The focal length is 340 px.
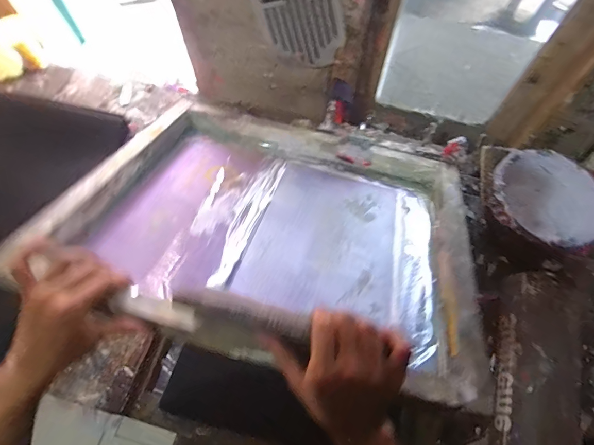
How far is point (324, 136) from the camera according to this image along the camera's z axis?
0.68 m

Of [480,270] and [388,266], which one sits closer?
[388,266]

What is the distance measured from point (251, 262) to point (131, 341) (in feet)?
0.88

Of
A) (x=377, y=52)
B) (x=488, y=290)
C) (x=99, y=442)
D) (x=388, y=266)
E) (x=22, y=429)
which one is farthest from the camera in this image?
(x=99, y=442)

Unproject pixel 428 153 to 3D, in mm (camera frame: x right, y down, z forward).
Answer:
(252, -131, 660)

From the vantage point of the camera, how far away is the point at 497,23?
187.9cm

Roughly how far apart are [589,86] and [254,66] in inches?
25.59

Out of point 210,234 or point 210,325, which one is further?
point 210,234

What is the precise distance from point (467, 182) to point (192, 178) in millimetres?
539

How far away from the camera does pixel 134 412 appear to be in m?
0.53

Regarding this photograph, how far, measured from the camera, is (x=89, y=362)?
0.55m

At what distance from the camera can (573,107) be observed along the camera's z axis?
0.66m

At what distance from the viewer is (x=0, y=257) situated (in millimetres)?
393

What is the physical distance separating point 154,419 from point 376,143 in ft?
1.98

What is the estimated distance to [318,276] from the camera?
47.7 cm

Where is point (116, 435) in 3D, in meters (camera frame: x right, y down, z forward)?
(-0.559, 0.664, 1.051)

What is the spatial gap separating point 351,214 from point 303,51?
0.36 metres

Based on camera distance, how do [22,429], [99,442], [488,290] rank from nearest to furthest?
1. [22,429]
2. [488,290]
3. [99,442]

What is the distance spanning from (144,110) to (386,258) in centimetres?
63.3

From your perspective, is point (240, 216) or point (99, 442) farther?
point (99, 442)

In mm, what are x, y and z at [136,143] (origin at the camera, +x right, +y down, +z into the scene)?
(-266, -131, 586)

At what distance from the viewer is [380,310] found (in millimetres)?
441

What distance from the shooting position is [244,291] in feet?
1.47
